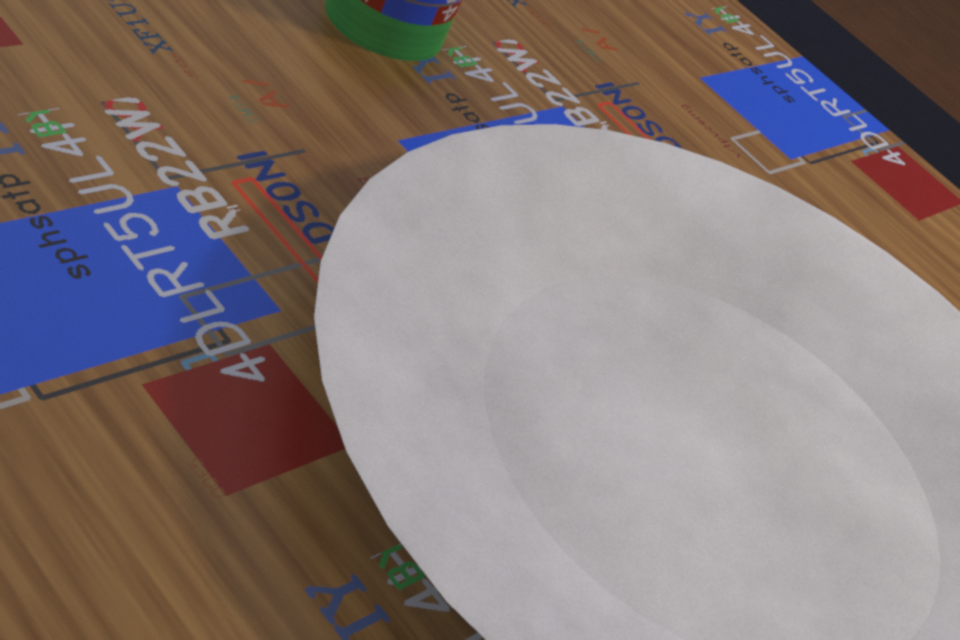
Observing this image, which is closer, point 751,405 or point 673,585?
point 673,585

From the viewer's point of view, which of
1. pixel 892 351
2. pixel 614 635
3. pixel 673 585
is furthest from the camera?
pixel 892 351

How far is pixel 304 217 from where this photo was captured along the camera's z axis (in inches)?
15.90

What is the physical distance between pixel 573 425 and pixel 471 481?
0.153 feet

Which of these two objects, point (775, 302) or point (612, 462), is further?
point (775, 302)

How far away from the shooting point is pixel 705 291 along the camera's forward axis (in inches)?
17.57

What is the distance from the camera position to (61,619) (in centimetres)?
28.3

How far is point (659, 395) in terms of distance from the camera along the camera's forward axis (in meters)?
0.40

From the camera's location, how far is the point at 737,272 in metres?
0.45

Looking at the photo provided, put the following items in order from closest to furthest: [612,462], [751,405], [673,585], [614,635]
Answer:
[614,635] → [673,585] → [612,462] → [751,405]

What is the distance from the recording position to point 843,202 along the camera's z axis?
1.747 ft

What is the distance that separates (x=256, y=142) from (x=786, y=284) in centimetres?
17.5

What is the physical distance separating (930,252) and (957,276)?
14 mm

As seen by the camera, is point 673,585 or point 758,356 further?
point 758,356

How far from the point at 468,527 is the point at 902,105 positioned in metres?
1.71

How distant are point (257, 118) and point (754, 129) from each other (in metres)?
0.21

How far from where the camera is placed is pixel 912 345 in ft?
1.48

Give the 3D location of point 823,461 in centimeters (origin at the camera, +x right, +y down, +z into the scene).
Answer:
(9.9, 4.1, 40.7)

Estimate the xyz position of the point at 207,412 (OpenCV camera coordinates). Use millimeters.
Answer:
(-65, 22, 337)

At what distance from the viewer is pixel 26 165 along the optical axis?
375 mm

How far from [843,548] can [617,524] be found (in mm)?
70

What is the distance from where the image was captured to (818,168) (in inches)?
21.43

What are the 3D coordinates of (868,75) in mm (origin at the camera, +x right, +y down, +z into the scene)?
(530, -334, 1926)
